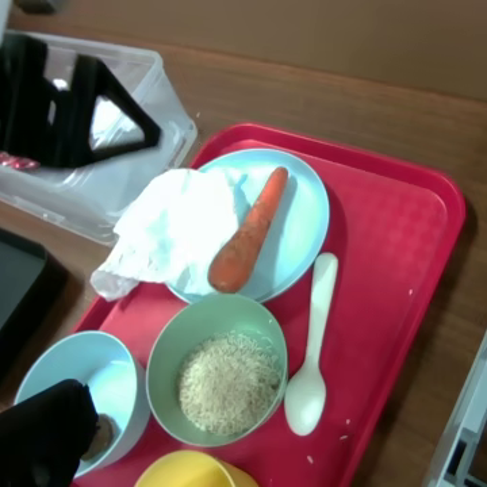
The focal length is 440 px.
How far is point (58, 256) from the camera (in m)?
0.510
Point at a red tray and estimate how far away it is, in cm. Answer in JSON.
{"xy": [398, 207], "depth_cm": 42.4}
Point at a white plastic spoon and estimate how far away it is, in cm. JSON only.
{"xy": [305, 391], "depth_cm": 35.9}
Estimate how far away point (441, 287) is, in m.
0.379
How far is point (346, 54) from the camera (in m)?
0.502
